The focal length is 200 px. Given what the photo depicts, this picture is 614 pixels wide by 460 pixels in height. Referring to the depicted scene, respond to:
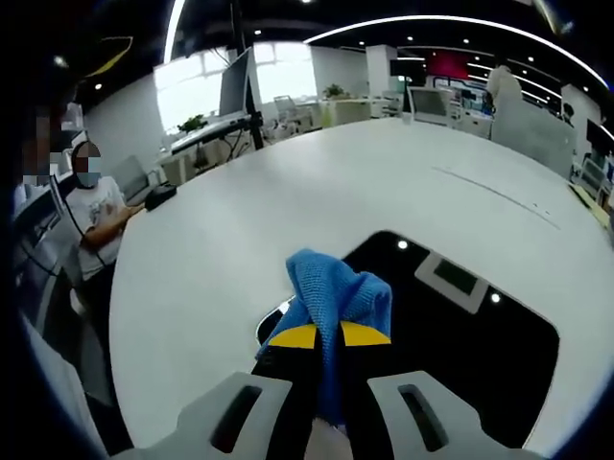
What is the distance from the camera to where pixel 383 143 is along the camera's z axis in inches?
18.53

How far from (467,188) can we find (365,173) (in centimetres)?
18.0

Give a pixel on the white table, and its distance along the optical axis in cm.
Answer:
[288, 201], 27.9 cm

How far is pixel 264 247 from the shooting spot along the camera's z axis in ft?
0.69

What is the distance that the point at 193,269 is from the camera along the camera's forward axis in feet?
0.64

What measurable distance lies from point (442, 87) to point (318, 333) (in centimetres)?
317.1

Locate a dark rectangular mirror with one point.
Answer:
[460, 335]

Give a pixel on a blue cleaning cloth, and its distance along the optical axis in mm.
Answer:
(336,287), 118 mm

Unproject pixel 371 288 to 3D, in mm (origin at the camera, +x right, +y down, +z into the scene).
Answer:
(32, 33, 118)

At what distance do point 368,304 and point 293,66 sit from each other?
5.69 meters

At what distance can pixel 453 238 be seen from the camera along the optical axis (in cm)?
18.3

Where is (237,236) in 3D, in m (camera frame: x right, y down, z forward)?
(-0.099, 0.001, 0.231)

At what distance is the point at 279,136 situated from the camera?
3872mm

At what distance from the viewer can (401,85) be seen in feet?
9.10

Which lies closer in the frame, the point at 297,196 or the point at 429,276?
the point at 429,276

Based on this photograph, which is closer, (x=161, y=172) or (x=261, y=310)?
(x=261, y=310)

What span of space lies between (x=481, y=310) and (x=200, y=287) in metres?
0.25

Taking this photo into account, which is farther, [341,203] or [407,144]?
[407,144]

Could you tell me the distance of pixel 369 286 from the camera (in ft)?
0.40

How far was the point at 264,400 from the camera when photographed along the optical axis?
0.05 metres
